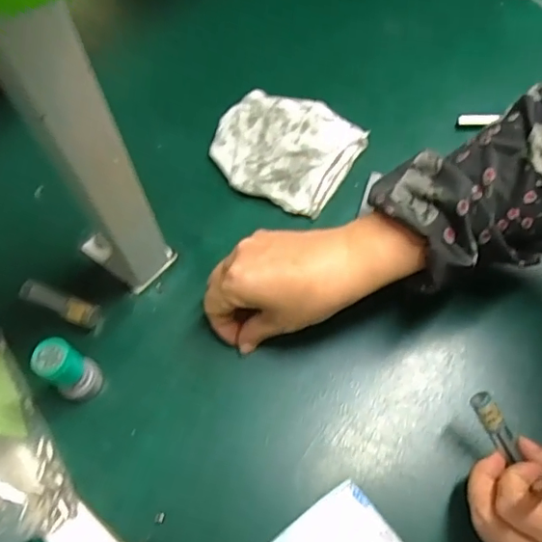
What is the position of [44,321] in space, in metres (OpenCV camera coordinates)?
(-0.163, 0.037, 0.409)

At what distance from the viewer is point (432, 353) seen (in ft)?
1.24

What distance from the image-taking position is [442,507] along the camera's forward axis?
0.34m

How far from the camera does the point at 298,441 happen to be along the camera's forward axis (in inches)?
14.19

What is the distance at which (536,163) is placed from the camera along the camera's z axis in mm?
283

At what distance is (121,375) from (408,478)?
20.3cm

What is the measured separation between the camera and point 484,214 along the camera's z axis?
297 mm

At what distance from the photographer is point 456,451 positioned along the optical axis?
1.158ft

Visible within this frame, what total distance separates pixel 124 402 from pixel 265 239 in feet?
0.48

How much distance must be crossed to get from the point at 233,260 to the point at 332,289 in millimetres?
64

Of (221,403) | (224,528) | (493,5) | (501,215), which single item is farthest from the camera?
(493,5)

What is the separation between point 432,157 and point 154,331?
8.86 inches

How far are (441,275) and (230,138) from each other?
22.8 cm

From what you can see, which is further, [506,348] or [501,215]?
[506,348]

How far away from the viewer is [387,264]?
0.31 meters

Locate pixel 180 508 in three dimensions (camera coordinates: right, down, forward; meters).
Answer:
(-0.055, 0.146, 0.342)

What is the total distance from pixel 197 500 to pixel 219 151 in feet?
0.86

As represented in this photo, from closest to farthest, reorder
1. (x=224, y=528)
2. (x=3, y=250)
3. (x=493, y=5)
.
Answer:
(x=224, y=528), (x=3, y=250), (x=493, y=5)

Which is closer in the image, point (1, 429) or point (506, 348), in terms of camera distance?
point (1, 429)

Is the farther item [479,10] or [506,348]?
[479,10]

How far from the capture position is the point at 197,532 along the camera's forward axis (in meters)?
0.33

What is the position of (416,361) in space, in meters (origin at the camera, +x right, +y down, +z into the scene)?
(0.102, 0.063, 0.373)

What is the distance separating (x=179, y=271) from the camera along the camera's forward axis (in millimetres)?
415
